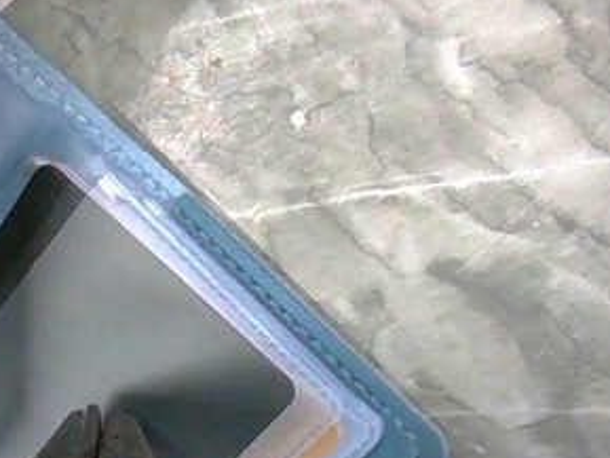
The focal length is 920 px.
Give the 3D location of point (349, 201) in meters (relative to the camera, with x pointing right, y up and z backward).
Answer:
(0.006, 0.004, -0.139)

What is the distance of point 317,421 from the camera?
14.6cm

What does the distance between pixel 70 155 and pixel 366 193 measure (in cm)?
4.7

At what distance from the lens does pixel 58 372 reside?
0.15 metres

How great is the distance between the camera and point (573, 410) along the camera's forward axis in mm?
138

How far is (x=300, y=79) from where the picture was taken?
137 millimetres

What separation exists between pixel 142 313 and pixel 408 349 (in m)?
0.04

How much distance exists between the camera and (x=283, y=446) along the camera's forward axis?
0.15 meters

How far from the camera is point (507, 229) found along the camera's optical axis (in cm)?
13.4

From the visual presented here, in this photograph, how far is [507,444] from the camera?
0.14m

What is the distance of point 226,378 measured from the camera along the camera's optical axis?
0.482 feet

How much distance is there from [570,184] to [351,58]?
34mm

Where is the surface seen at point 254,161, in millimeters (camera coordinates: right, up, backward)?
(-8, 10, -141)

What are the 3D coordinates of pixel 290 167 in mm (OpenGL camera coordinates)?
(-3, 9, -140)

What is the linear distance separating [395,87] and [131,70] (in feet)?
0.13

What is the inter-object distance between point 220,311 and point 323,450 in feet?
0.09

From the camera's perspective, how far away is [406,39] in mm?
132
